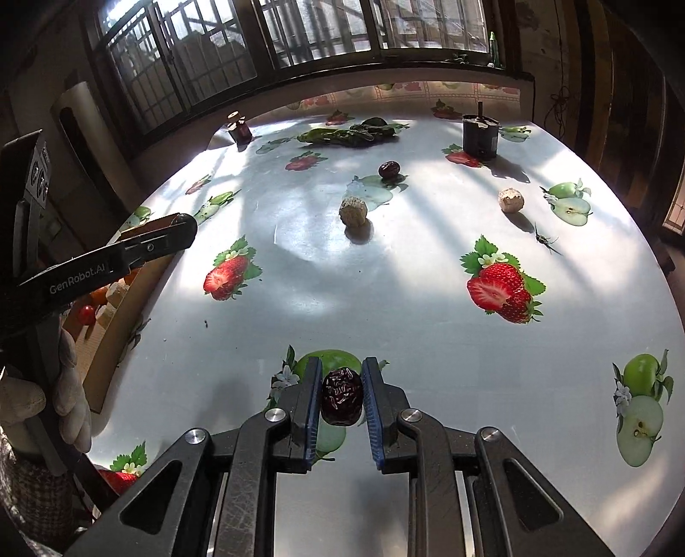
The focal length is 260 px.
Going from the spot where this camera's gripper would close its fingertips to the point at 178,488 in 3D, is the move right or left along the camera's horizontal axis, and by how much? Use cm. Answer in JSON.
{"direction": "left", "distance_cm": 4.2}

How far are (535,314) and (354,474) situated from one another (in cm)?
17.4

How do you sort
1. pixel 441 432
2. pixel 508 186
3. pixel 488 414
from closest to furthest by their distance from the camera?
pixel 441 432 < pixel 488 414 < pixel 508 186

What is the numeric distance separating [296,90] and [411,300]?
1376 millimetres

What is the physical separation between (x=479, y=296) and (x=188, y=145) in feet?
6.298

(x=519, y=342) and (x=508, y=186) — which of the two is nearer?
(x=519, y=342)

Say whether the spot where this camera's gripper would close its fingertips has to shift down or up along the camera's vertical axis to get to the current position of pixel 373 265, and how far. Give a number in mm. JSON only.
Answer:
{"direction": "up", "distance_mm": 63}

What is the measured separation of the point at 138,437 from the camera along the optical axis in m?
0.164

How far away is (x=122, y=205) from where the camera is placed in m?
1.377

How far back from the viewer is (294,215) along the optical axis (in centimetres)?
30.5

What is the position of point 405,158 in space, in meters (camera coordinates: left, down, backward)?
(-0.101, -0.209, -0.351)

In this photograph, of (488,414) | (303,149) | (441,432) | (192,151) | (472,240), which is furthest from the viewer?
(192,151)

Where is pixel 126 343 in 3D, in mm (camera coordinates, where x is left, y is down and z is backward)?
(258, 58, -240)

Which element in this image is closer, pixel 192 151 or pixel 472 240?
pixel 472 240

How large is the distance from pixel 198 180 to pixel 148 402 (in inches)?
20.52

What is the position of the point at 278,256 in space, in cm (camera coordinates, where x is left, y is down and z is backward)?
(6.2, -4.1, -26.5)

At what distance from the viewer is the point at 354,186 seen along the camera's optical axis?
321 mm

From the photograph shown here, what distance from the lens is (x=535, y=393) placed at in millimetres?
130

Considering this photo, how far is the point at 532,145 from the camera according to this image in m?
0.316

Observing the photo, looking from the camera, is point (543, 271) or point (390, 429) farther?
point (543, 271)

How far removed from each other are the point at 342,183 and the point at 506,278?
0.241m

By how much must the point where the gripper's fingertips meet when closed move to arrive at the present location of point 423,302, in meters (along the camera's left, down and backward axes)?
(-0.064, -0.031, -0.066)

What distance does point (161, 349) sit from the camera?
222 mm

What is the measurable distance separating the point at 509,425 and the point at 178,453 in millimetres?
171

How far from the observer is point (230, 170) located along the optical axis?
48.8 centimetres

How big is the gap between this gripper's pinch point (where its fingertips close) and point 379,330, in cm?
6.7

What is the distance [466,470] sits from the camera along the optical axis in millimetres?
61
